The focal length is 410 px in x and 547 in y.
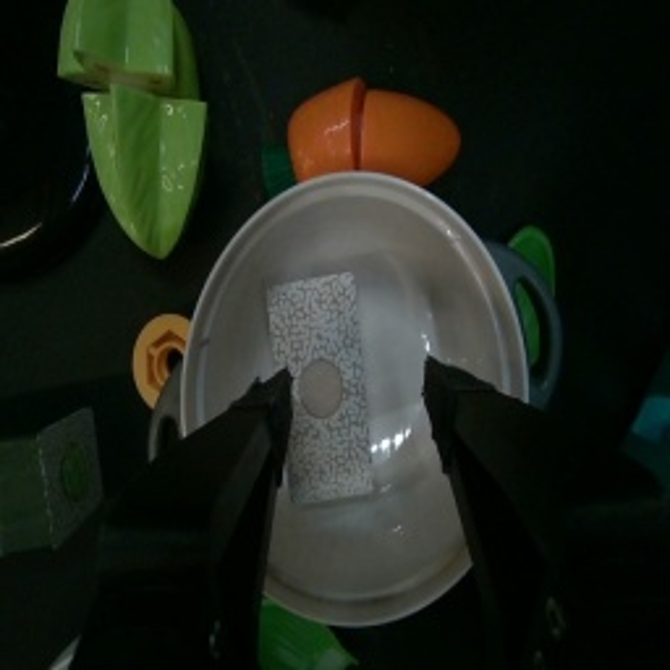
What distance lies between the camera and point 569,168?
0.19 m

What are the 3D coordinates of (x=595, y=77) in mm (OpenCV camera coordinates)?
(119, -88, 188)

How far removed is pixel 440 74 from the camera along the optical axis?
186 millimetres

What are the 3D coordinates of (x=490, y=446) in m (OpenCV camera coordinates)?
(0.036, 0.020, 0.096)

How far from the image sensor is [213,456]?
0.296ft

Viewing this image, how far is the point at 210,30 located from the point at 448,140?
0.370ft

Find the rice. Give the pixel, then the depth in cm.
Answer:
(331, 451), 16.2 cm

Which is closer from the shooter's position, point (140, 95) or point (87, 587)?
point (140, 95)

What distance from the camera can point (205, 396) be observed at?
14.2 centimetres

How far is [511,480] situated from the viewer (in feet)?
0.28

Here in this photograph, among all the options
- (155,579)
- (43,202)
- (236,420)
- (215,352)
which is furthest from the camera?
(43,202)

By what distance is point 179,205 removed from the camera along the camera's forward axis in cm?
16.0

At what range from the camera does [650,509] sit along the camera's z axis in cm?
7.2

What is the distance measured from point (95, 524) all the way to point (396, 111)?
0.639 ft

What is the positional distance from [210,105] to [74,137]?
0.06 meters

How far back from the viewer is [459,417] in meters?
0.11

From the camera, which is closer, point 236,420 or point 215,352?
point 236,420

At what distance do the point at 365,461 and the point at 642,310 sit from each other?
0.14m
